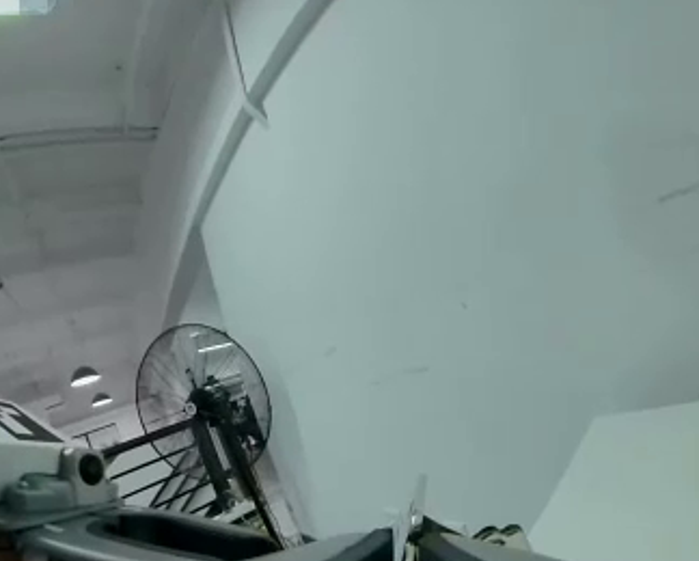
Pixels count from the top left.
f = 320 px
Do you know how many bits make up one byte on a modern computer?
Eight bits

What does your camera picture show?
It shows a tilted, upward view of a pale wall and white ceiling, with a round black fan, dark railings and hanging lamps at the lower left.

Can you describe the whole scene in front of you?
I'm looking up at a large, pale wall and a white ceiling in an indoor space, with the view tilted. A black fan with a round wire cage is at the lower left, near some dark railings and a couple of hanging lamps. Along the bottom edge are some dark and grey parts, which look like part of a gripper.

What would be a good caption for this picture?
A black caged fan beside a big pale wall, seen from below.

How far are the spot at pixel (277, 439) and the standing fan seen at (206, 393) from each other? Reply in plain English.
Roughly 0.44 m.

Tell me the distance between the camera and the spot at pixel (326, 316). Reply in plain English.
Looks like 1.10 m.

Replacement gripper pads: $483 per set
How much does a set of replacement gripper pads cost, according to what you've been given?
$483

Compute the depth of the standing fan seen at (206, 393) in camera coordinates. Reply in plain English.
Looks like 1.50 m.

